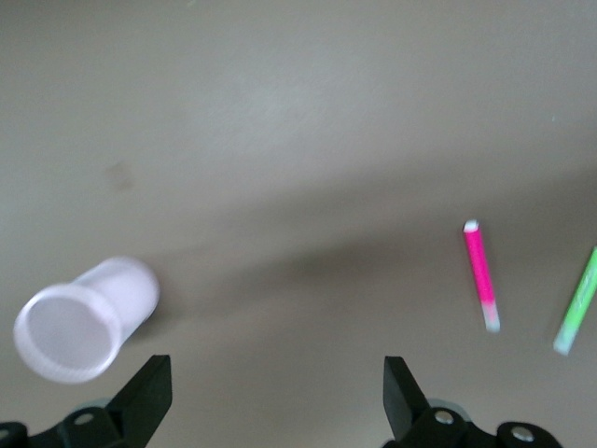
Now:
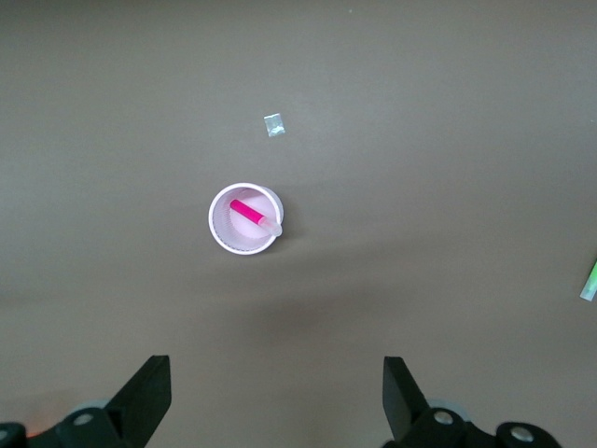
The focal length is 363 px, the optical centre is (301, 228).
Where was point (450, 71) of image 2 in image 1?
[342, 85]
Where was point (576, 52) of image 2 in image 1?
[516, 36]
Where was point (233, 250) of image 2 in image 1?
[67, 379]
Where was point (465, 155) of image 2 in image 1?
[379, 195]
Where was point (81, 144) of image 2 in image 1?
out of view
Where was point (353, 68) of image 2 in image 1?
[206, 99]
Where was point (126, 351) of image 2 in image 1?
out of view
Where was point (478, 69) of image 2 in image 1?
[381, 77]
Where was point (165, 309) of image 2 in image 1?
[40, 420]
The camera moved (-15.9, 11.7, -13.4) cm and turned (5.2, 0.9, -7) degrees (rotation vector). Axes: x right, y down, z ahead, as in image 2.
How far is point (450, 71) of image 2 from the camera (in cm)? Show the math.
Match in image 1: (342, 85)
Lens distortion: small
Corrected for the turn = (342, 85) rotated by (-5.2, -0.9, 7) degrees = (350, 127)
Shift in x = 350 − 450 = -100 px
Pixels from centre = 350 − 301 = 49 px
Depth = (focal length × move right − pixels from centre × move ahead) / shift = (363 × (-15.9) − 49 × (-13.4)) / (-100) = (-5771.7 − (-656.6)) / (-100) = -5115.1 / (-100) = 51.2 cm
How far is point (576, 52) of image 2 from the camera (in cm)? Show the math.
Match in image 1: (516, 36)
Lens distortion: small
Corrected for the turn = (516, 36) rotated by (-5.2, -0.9, 7) degrees = (519, 103)
Shift in x = 519 − 576 = -57 px
Pixels from centre = 519 − 301 = 218 px
Depth = (focal length × move right − pixels from centre × move ahead) / shift = (363 × (-15.9) − 218 × (-13.4)) / (-57) = (-5771.7 − (-2921.2)) / (-57) = -2850.5 / (-57) = 50.0 cm
